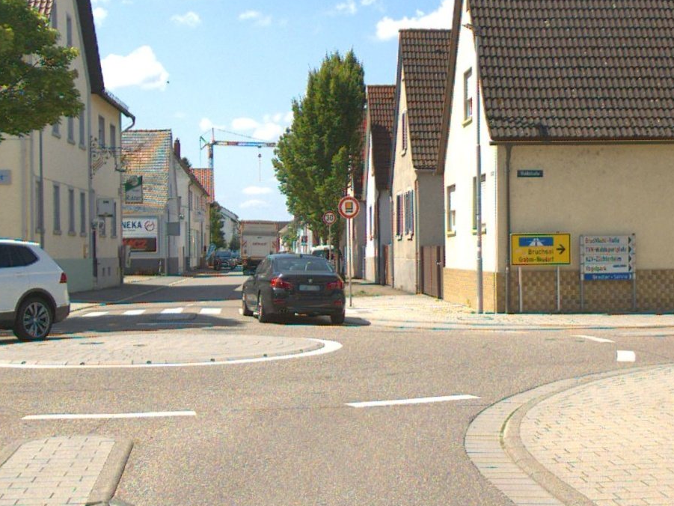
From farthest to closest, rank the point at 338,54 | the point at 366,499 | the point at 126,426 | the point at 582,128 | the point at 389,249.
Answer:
1. the point at 338,54
2. the point at 389,249
3. the point at 582,128
4. the point at 126,426
5. the point at 366,499

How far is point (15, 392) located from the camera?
1302cm

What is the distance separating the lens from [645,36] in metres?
29.8

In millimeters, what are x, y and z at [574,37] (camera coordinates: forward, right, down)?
(29610, 5856, -5061)

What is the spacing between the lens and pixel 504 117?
2776 cm

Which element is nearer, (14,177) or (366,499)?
(366,499)

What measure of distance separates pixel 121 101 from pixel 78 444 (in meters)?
49.1

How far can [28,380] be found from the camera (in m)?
14.1

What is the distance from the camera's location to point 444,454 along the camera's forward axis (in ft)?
29.7

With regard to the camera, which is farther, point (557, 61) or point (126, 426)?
point (557, 61)

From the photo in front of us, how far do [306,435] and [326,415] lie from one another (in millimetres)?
980

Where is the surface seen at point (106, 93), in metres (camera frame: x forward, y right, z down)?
(53.25, -10.08, -6.67)

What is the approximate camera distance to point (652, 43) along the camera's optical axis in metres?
29.6

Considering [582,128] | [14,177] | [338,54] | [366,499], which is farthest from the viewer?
[338,54]

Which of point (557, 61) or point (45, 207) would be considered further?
point (45, 207)

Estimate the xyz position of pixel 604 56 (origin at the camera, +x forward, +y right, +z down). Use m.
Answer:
(29.22, 6.51, -4.56)

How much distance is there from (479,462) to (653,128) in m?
20.5

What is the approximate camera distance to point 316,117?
55470 millimetres

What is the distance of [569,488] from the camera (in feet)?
25.1

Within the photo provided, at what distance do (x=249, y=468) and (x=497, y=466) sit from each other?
1793mm

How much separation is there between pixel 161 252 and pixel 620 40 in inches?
2057

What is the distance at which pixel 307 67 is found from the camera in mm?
55786

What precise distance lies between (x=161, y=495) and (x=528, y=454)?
111 inches
